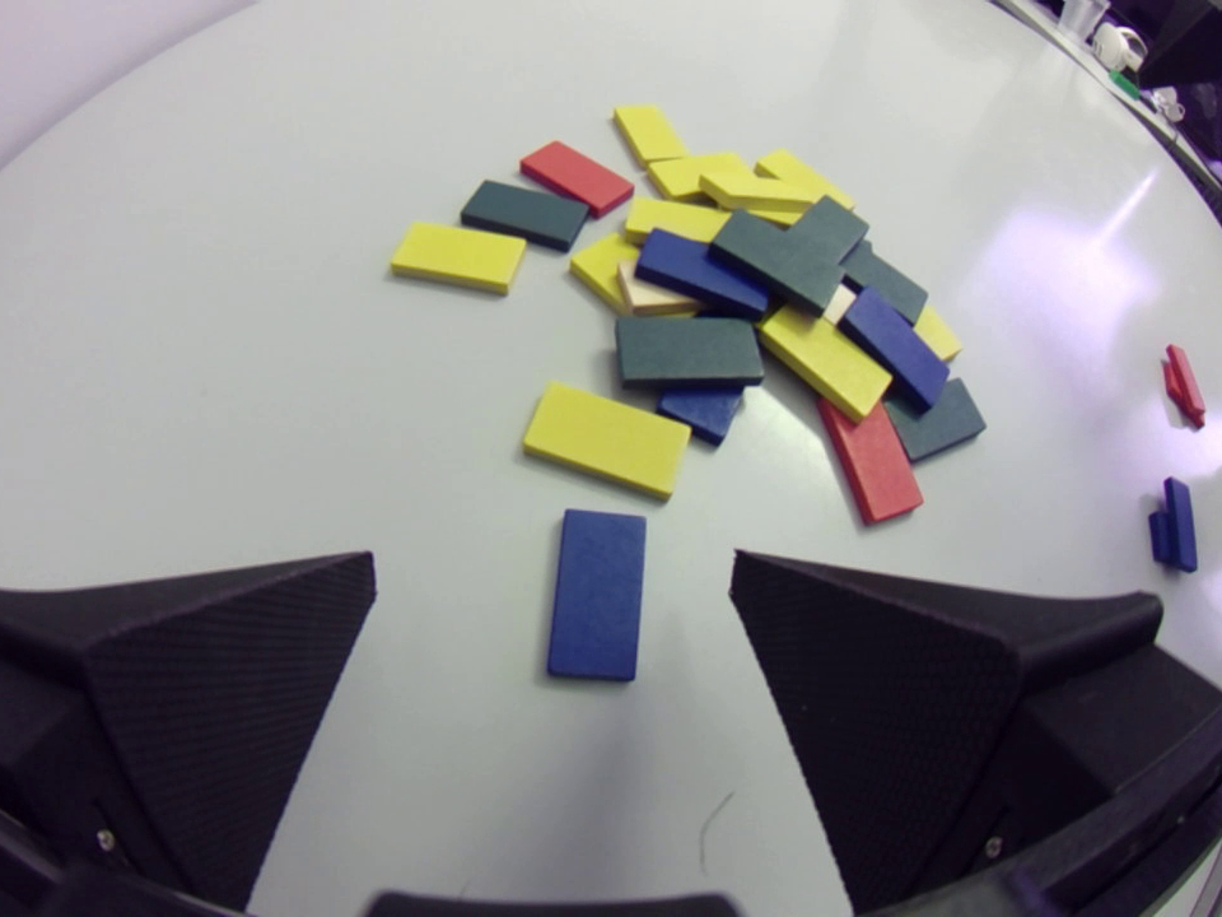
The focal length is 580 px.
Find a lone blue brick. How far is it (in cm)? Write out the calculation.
Location: (597, 594)
Opposite edges: (554, 592), (640, 600)
Span in pixels = √((640 - 554)² + (600 - 592)²) = 86 px
Actual span ≈ 2.1 cm
Depth = focal length × actual span / span in pixels = 580 × 2.1 / 86 = 14.2 cm
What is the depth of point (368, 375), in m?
0.169
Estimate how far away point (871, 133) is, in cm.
24.4
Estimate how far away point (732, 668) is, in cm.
13.0
